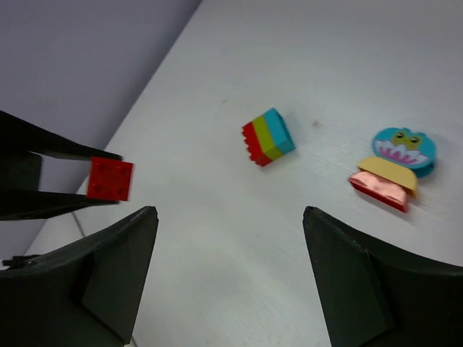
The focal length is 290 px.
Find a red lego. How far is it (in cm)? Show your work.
Position in the image: (110, 177)
Opposite edges: (89, 177), (129, 182)
Apparent size = √((129 - 89)² + (182 - 177)²) = 40 px
Real size ≈ 3.1 cm
Distance = focal length · real size / apparent size = 290 · 3.1 / 40 = 22.5 cm
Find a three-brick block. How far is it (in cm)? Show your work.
Position in the image: (268, 137)
Opposite edges: (255, 119), (277, 159)
Apparent size = √((277 - 255)² + (159 - 119)²) = 46 px
Real size ≈ 6.9 cm
Distance = focal length · real size / apparent size = 290 · 6.9 / 46 = 43.5 cm
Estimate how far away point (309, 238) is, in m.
0.136
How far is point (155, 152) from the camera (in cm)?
60.2
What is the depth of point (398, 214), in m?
0.309
